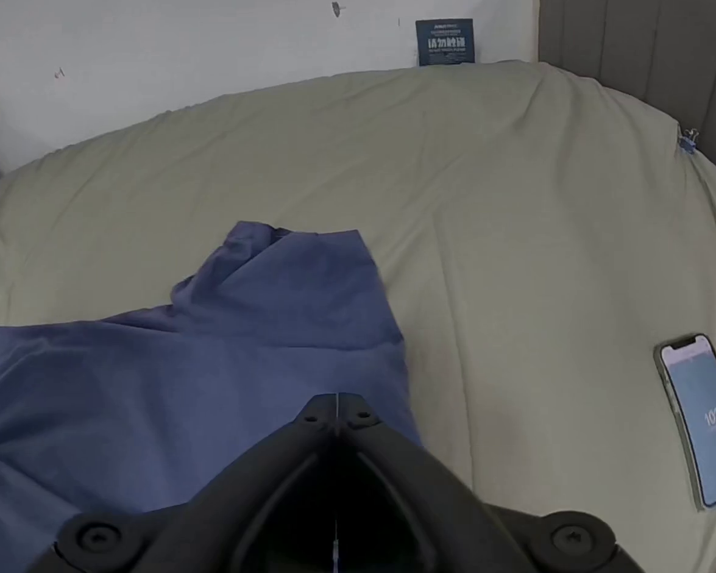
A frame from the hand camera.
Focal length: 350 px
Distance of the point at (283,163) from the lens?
Depth: 46.6 cm.
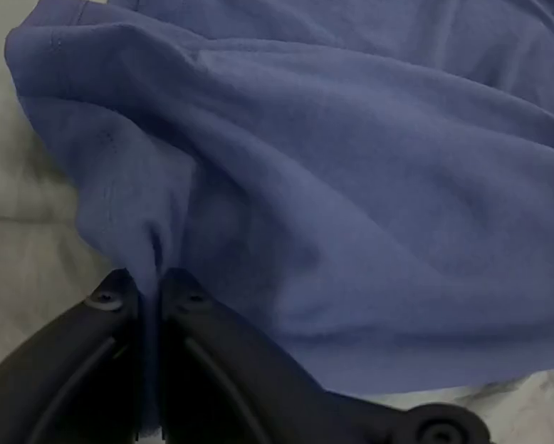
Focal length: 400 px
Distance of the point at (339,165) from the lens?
Depth: 15.4 cm.
